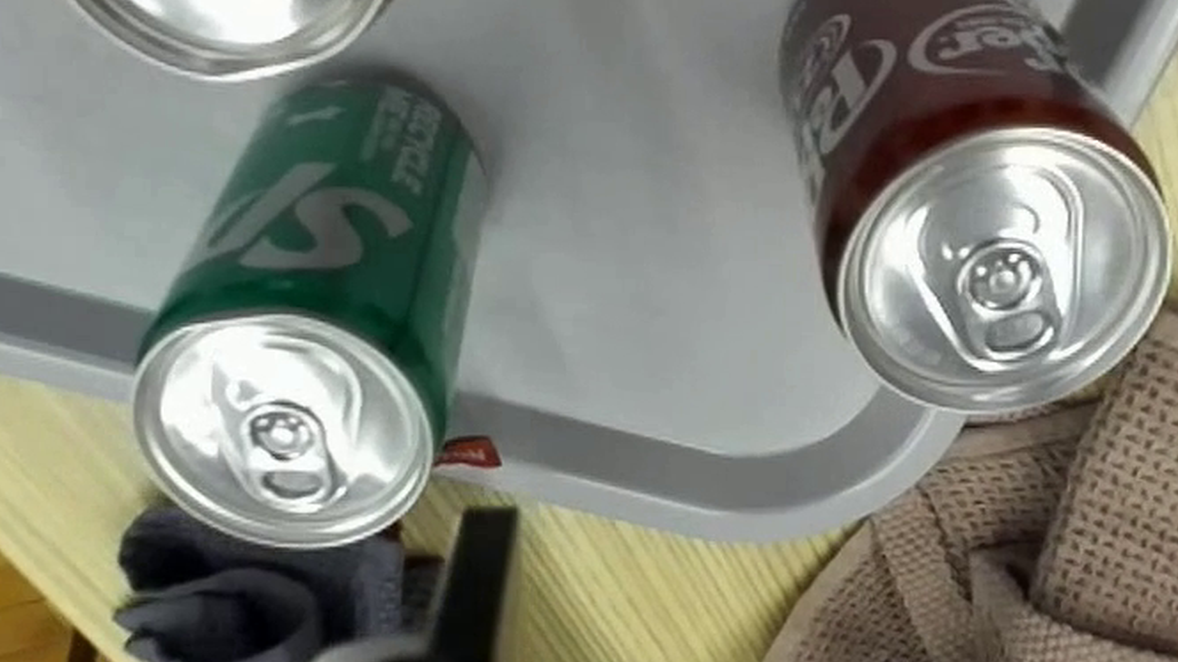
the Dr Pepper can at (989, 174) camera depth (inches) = 8
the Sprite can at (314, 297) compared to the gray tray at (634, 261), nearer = Sprite can
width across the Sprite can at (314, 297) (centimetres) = 5
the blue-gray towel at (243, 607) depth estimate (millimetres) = 364
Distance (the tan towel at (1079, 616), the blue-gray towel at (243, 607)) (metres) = 0.23
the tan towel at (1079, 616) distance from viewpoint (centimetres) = 33
